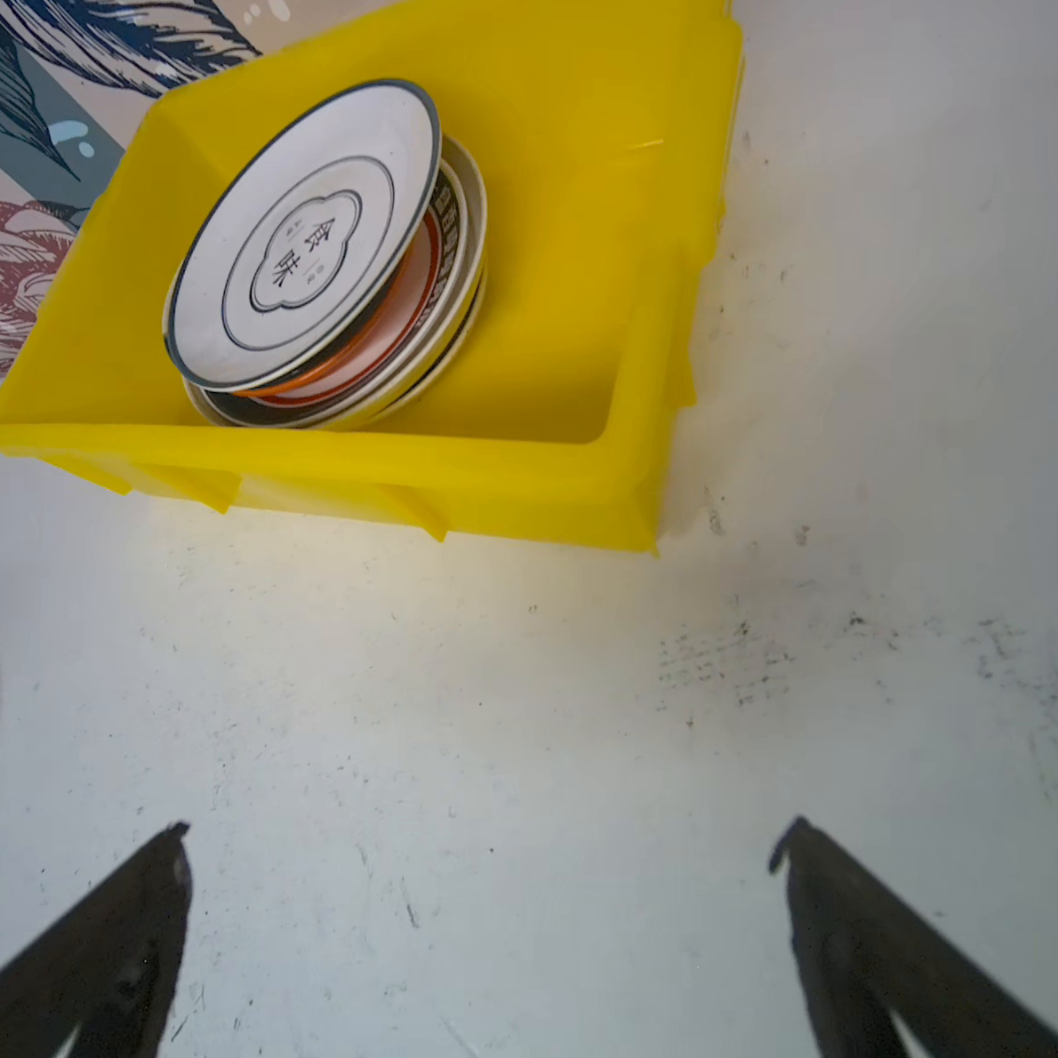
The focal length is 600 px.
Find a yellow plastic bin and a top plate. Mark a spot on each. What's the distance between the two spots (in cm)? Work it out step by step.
Yellow plastic bin: pixel (584, 91), depth ≈ 30.9 cm
Top plate: pixel (300, 243), depth ≈ 32.1 cm
Gap across the image ≈ 16.5 cm
Depth gap = 32.1 − 30.9 = 1.2 cm
Distance = √(gap across the image² + depth gap²) = √(16.5² + 1.2²) = 16.5 cm
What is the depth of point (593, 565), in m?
0.258
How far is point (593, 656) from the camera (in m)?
0.244
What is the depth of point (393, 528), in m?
0.310
